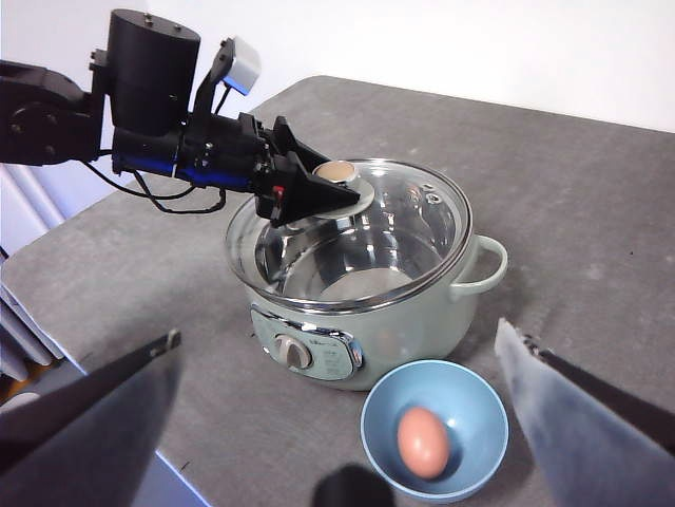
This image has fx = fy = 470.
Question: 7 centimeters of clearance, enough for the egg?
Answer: yes

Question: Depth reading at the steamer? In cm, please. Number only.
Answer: 42.1

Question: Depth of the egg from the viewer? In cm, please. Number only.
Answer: 39.8

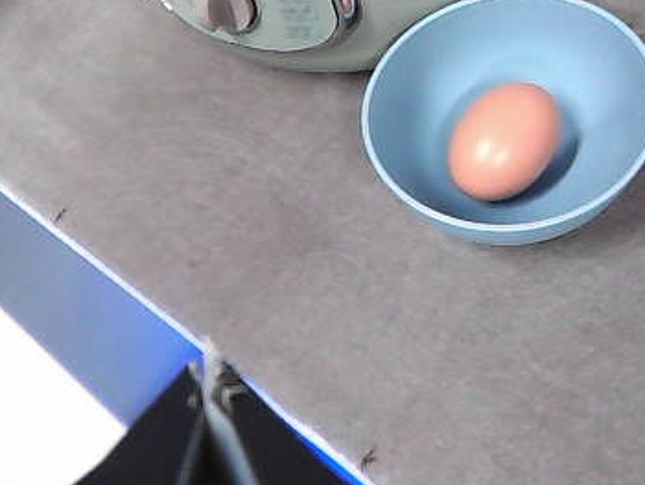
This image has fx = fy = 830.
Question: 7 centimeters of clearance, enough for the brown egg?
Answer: yes

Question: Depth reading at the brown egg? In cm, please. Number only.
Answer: 36.4

